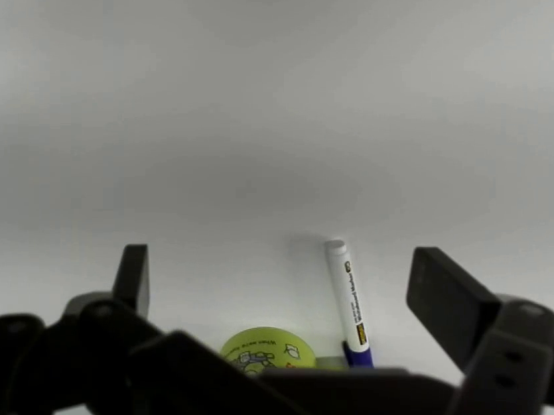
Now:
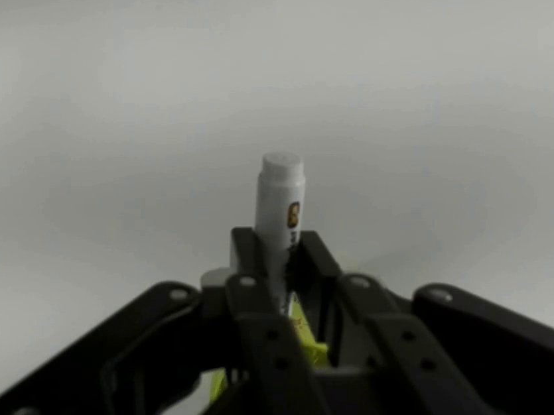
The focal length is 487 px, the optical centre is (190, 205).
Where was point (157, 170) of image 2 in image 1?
[102, 227]
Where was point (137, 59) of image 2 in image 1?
[110, 135]
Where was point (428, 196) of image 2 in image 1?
[316, 316]
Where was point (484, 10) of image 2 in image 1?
[414, 200]
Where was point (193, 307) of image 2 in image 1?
on the gripper
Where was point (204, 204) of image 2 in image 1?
hidden
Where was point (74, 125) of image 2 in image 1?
[38, 168]
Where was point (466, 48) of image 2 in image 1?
[388, 223]
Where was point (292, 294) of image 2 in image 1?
on the gripper
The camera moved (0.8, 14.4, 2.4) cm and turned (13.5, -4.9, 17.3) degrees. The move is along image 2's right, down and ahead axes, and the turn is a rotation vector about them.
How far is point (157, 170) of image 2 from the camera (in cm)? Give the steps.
Same point in image 1: (102, 227)
Lens distortion: small
Without the rotation = (102, 227) rotated by (-13.5, 4.9, -17.3) degrees = (170, 363)
Parallax in y = 363 − 170 = 193 px
Pixels from centre = 363 − 205 = 158 px
Depth = (focal length × move down − pixels from centre × move ahead) ÷ parallax = (487 × 14.4 − 158 × 2.4) ÷ 193 = (7012.8 − 379.2) ÷ 193 = 6633.6 ÷ 193 = 34.4 cm
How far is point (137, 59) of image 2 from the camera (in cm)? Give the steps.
Same point in image 1: (110, 135)
Lens distortion: small
Without the rotation = (110, 135) rotated by (-13.5, 4.9, -17.3) degrees = (152, 269)
Parallax in y = 269 − 59 = 210 px
Pixels from centre = 269 − 205 = 64 px
Depth = (focal length × move down − pixels from centre × move ahead) ÷ parallax = (487 × 14.4 − 64 × 2.4) ÷ 210 = (7012.8 − 153.6) ÷ 210 = 6859.2 ÷ 210 = 32.7 cm
